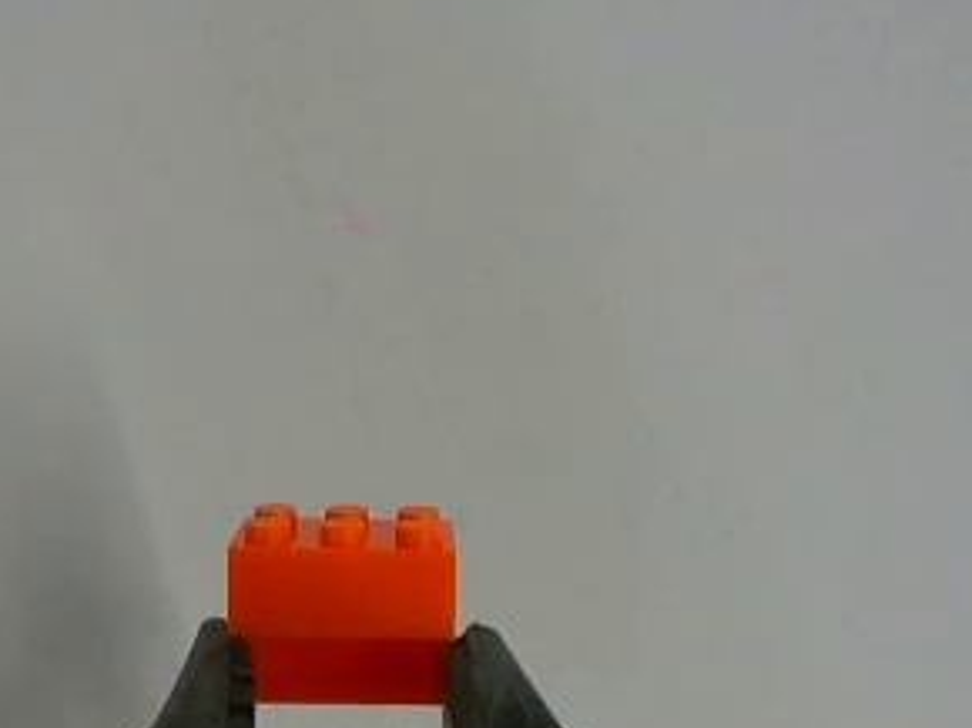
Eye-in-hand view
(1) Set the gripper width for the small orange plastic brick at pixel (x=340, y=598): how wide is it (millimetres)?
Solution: 24
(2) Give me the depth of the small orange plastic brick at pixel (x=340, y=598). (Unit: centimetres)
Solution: 13.9
